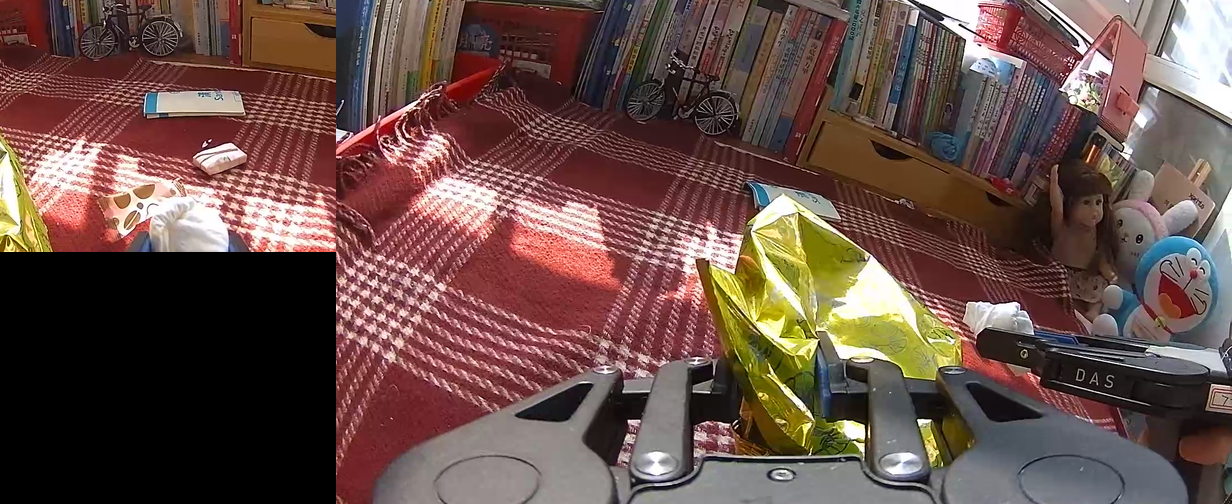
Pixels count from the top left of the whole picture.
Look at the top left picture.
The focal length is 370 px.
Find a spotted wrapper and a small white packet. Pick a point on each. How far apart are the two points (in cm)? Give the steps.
Spotted wrapper: pixel (139, 204), depth ≈ 30.0 cm
Small white packet: pixel (218, 157), depth ≈ 33.5 cm
Gap in the image plane ≈ 7.8 cm
Depth gap = 33.5 - 30.0 = 3.5 cm
Total distance = √(gap in the image plane² + depth gap²) = √(7.8² + 3.5²) = 8.5 cm
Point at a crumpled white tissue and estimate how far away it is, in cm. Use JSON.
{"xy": [191, 249], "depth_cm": 13.2}
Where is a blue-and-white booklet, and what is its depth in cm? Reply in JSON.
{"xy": [193, 103], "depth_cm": 43.3}
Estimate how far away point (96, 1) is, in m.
0.60
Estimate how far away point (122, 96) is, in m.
0.47
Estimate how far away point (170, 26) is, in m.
0.59
